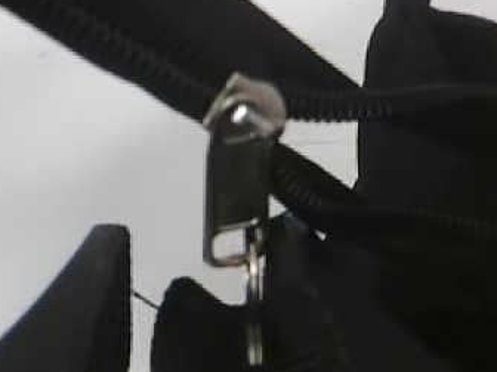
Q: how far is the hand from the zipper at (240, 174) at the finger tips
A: About 23mm from the zipper at (240, 174).
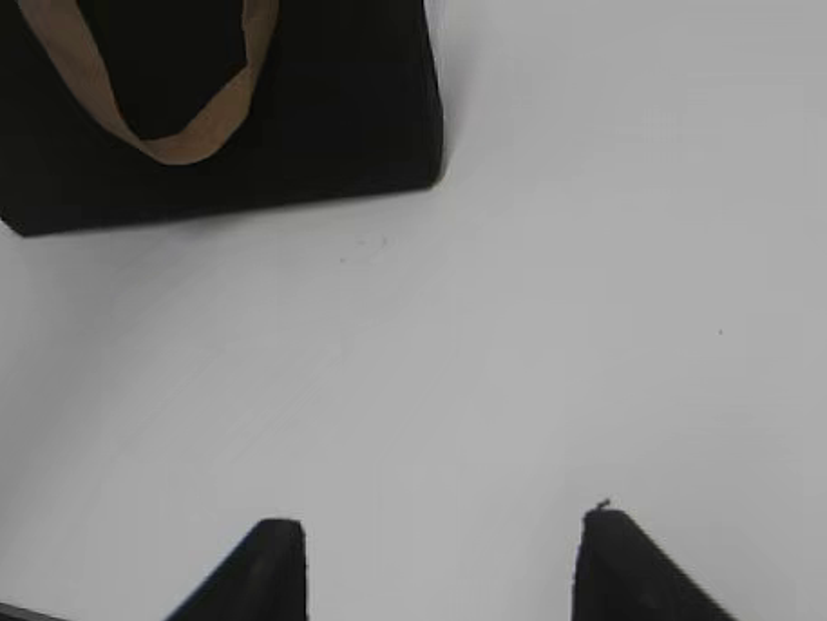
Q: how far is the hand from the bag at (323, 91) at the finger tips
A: About 326mm from the bag at (323, 91).
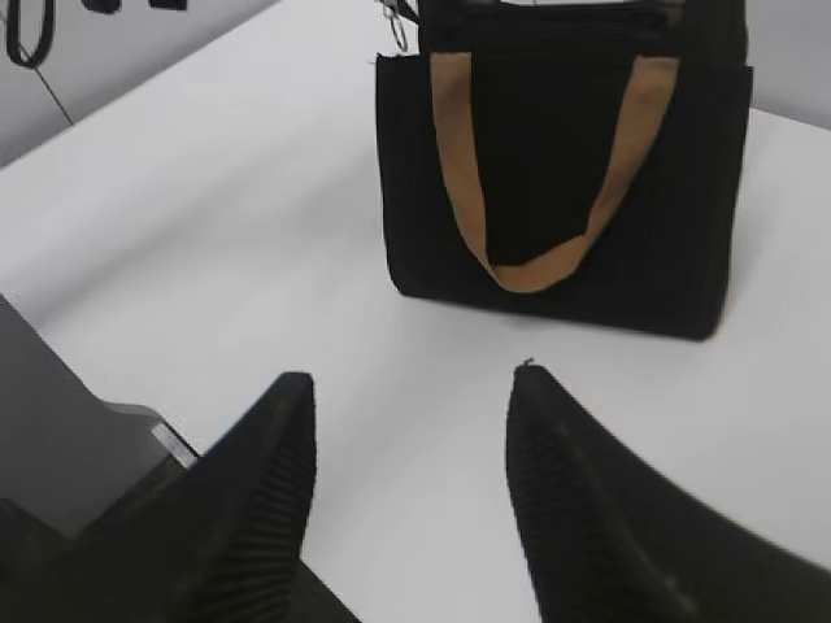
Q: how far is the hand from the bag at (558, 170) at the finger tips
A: About 295mm from the bag at (558, 170).
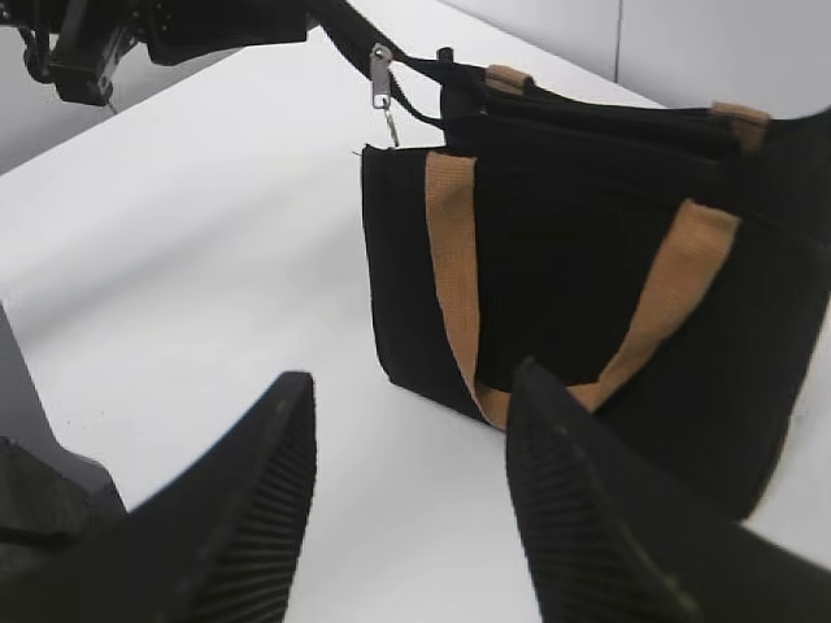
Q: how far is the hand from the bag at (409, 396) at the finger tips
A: About 301mm from the bag at (409, 396).
